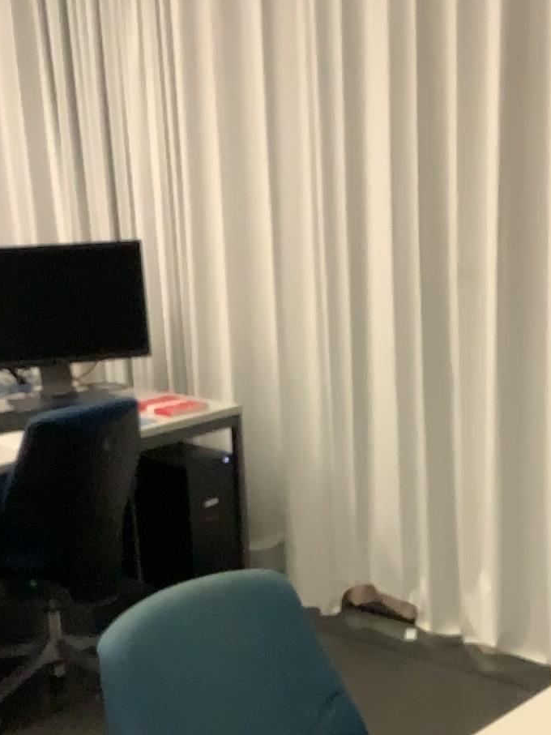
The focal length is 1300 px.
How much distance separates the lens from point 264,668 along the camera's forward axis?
5.84 feet

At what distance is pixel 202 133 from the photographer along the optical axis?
4.28 m

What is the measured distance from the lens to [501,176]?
351 cm

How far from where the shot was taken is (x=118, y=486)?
353 centimetres

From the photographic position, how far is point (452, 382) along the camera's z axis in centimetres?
374

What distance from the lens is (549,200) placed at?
3421 mm

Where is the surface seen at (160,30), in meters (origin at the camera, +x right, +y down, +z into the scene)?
(-0.36, -1.07, 4.34)

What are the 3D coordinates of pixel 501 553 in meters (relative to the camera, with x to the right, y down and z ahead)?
(0.65, 0.53, 3.71)

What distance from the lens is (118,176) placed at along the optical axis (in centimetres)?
455

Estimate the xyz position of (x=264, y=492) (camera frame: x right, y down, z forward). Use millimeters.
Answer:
(-38, 417, 4349)

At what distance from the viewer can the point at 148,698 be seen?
1.61m

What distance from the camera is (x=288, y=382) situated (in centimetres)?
420
